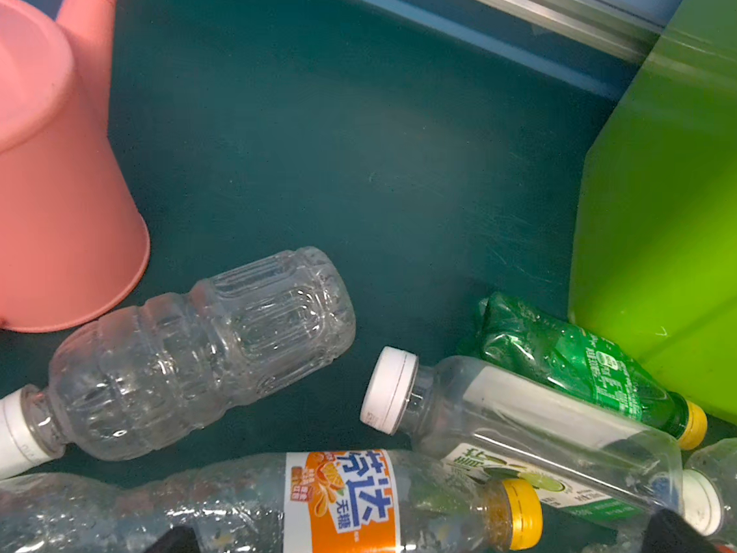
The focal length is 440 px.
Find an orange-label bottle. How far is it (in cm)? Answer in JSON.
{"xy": [342, 521], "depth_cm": 17.0}
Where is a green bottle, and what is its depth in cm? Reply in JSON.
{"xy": [542, 348], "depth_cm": 24.1}
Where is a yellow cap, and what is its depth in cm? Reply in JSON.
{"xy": [524, 502], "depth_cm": 20.7}
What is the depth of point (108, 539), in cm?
15.8
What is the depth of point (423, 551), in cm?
17.9
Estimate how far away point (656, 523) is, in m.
0.087
